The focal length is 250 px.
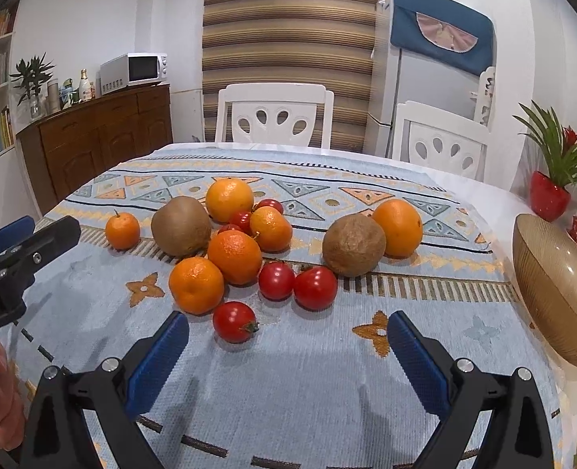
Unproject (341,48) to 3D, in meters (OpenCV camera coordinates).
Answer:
(0.379, -1.325, 1.361)

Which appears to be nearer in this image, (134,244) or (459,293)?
(459,293)

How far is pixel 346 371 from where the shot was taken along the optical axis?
14.1cm

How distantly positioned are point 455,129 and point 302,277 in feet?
2.452

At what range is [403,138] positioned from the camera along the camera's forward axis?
2.101ft

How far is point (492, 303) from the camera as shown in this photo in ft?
0.591

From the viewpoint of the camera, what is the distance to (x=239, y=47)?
1.437 m

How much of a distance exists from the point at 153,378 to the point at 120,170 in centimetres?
51.0

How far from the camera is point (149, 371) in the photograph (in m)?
0.067

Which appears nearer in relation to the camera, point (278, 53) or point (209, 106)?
point (278, 53)

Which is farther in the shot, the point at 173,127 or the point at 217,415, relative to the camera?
the point at 173,127

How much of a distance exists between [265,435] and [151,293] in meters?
0.148

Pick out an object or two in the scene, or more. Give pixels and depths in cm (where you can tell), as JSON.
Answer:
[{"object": "red potted plant", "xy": [554, 181]}, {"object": "ribbed golden bowl", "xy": [558, 293]}, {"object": "brown kiwi", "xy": [181, 226], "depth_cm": 21.1}, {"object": "patterned tablecloth", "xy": [286, 413], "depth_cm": 11.7}, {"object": "small orange", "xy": [122, 231], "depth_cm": 21.8}]

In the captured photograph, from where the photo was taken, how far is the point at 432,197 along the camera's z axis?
14.09 inches

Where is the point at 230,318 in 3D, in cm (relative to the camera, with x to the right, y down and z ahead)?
(-3.7, 5.4, 14.9)

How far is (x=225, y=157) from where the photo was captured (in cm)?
45.7

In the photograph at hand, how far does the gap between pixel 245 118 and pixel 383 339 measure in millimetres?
750

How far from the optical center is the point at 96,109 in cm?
91.9
